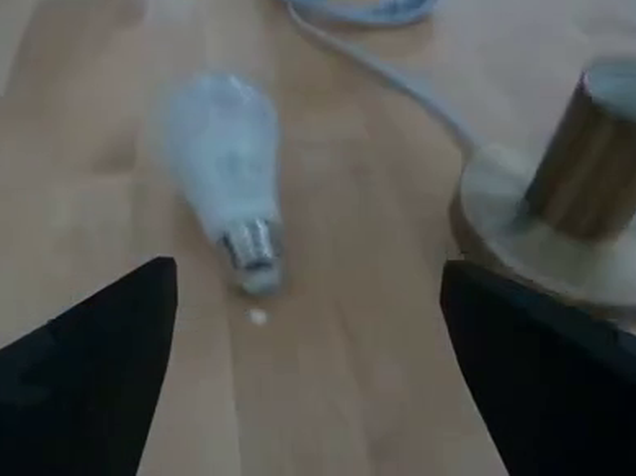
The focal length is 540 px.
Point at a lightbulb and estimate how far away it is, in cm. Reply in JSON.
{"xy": [236, 179], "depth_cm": 21.5}
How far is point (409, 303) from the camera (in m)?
0.21
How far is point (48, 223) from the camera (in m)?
0.25
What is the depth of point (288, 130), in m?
0.30
